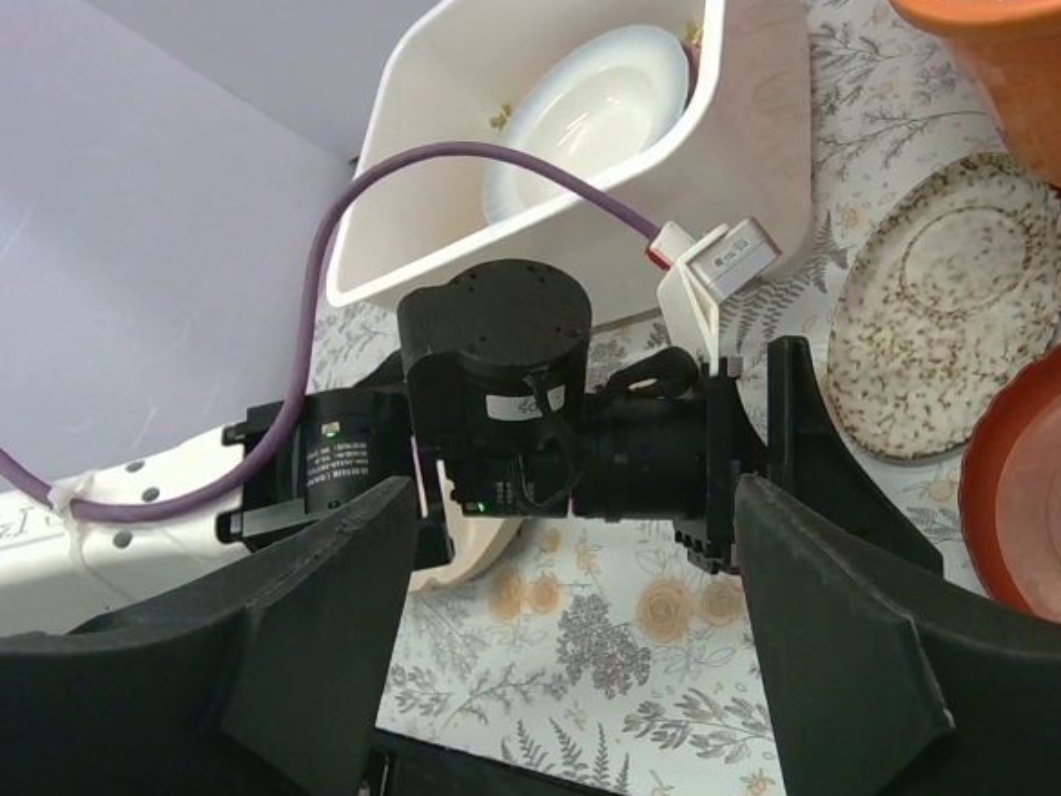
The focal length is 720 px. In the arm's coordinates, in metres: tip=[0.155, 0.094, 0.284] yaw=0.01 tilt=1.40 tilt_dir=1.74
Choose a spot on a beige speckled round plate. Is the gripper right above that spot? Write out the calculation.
Beige speckled round plate: pixel (953, 294)
Where the gripper would land: (962, 641)
Error right in the picture ≈ 0.036 m
Error up in the picture ≈ 0.178 m
Picture right, in the arm's axes = (cos(yaw), sin(yaw)) = (cos(0.01), sin(0.01)) = (1.000, 0.010)
Picture up, in the arm's axes = (-sin(yaw), cos(yaw)) = (-0.010, 1.000)
Move = error right · picture right + error up · picture up = 0.036 · (1.000, 0.010) + 0.178 · (-0.010, 1.000) = (0.034, 0.178) m
Target = tip + move = (0.155, 0.094) + (0.034, 0.178) = (0.189, 0.272) m
Length of the move = √(0.034² + 0.178²) = 0.181 m
Lined up (within 0.02 m)? 0.181 ≥ 0.02, so no
